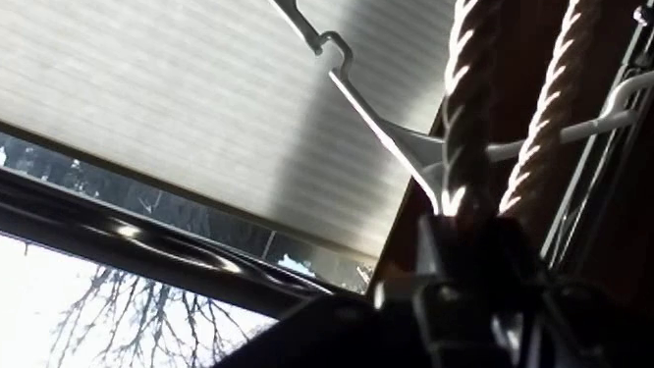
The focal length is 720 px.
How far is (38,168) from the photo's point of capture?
971mm

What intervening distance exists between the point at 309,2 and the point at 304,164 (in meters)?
0.239

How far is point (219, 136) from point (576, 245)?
709 mm

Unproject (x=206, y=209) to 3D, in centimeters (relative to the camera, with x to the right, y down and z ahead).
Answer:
(-17.7, 3.7, 106.4)

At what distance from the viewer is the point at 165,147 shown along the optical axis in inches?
39.58

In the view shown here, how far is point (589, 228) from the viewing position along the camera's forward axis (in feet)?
1.288

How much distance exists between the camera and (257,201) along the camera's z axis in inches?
42.06

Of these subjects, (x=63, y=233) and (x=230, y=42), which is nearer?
(x=63, y=233)

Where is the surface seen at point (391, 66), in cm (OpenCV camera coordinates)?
(10.0, -18.3, 111.3)

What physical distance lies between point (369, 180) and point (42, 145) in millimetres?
476

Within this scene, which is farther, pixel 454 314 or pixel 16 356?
pixel 16 356

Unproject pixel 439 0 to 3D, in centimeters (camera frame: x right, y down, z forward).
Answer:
(17.6, -28.7, 111.9)

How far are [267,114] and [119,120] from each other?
0.208 m

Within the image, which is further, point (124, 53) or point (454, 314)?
point (124, 53)

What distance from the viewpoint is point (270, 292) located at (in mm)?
333

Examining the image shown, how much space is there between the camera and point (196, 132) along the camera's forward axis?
1017 millimetres

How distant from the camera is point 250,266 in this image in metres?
0.333

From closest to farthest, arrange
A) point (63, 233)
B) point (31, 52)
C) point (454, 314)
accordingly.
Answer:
point (454, 314), point (63, 233), point (31, 52)

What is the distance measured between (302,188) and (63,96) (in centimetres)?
36.1

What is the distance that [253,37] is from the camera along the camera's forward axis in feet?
3.359

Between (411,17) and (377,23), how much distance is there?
0.058 m

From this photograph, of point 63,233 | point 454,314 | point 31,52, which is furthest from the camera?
point 31,52

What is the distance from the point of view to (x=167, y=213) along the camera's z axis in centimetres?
104.4
